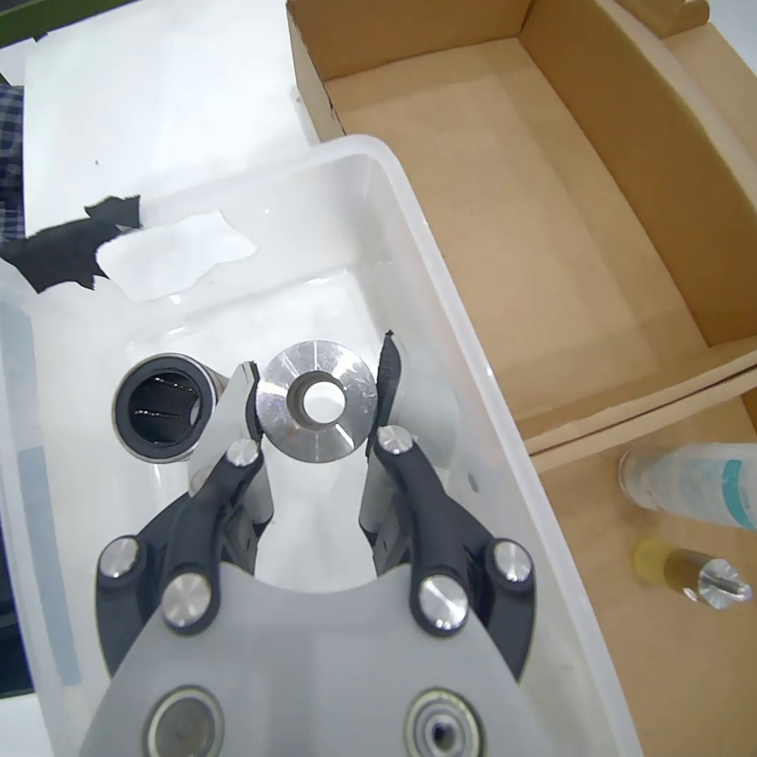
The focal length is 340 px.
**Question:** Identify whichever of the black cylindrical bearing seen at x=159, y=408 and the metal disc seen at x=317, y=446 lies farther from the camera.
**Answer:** The black cylindrical bearing

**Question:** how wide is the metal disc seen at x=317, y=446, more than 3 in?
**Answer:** No

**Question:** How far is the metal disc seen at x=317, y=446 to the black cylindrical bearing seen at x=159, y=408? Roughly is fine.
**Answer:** Approx. 5 in

